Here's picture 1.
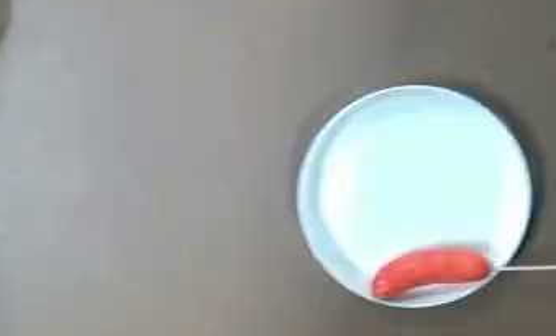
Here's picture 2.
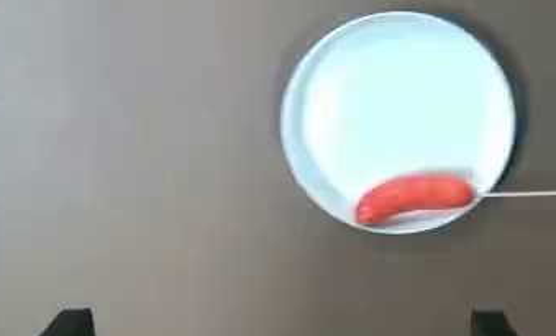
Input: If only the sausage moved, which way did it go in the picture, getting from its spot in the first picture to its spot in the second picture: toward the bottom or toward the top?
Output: toward the top
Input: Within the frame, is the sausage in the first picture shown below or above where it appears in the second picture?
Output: below
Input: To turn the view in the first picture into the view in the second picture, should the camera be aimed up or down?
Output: down
